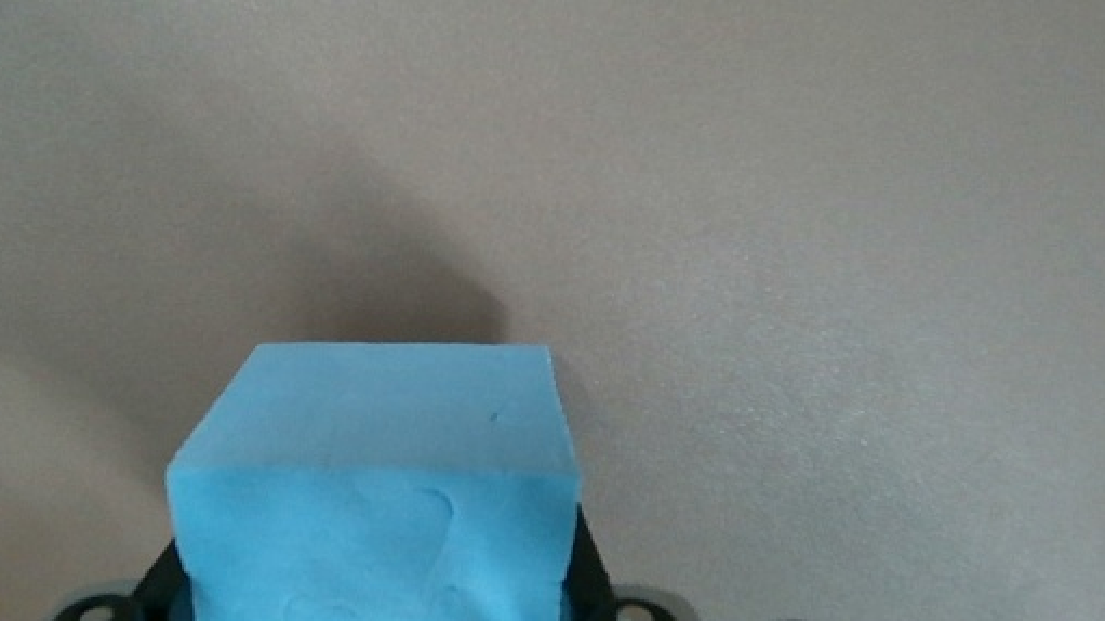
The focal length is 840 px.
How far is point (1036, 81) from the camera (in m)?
0.184
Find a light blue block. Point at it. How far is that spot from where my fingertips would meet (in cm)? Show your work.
Where the fingertips would meet: pixel (388, 568), depth ≈ 16.4 cm
Light blue block: pixel (375, 496), depth ≈ 12.0 cm
Forward = object depth − fingertip depth = 12.0 − 16.4 = -4.4 cm
Right of the fingertips ≈ 0.1 cm
Down from the fingertips ≈ -2.7 cm
Distance = √(forward² + right² + down²) = √((-4.4)² + 0.1² + (-2.7)²) = 5.2 cm
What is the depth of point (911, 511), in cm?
20.1
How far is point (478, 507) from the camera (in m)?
0.120
